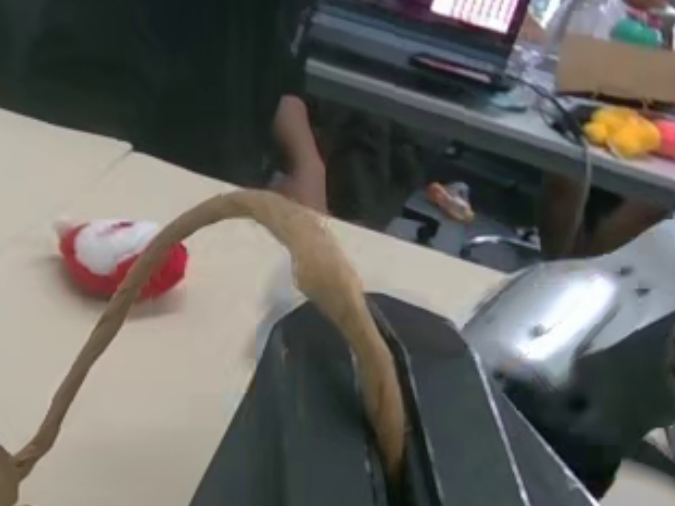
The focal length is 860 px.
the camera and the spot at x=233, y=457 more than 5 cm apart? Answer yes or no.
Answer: Yes
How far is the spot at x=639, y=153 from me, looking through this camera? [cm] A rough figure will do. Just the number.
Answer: 111
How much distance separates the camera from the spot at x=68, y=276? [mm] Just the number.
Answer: 559
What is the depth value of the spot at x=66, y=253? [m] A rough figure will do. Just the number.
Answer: 0.54
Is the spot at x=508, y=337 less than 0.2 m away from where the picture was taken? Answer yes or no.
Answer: No
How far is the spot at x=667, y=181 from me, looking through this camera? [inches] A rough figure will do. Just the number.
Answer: 43
